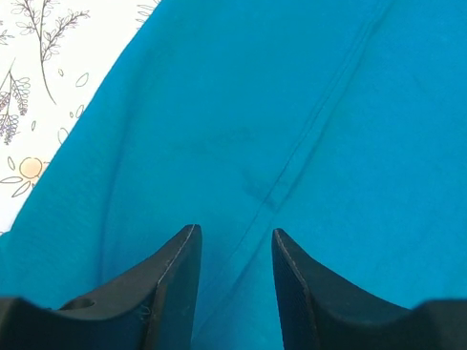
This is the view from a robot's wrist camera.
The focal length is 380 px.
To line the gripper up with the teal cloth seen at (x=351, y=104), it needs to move 6 centimeters to the right.
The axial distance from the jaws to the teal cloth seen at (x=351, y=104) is 9 centimeters.
